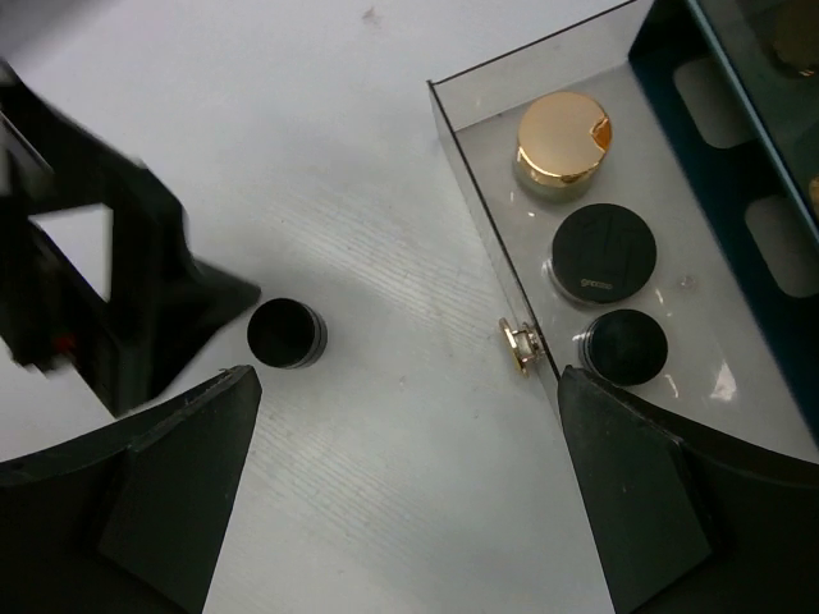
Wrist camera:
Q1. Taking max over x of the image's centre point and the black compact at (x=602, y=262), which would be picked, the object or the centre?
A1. The object.

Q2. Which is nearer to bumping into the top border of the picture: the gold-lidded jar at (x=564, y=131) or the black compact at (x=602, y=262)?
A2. The gold-lidded jar.

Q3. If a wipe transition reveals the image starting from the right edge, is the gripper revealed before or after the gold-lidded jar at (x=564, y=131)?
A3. After.

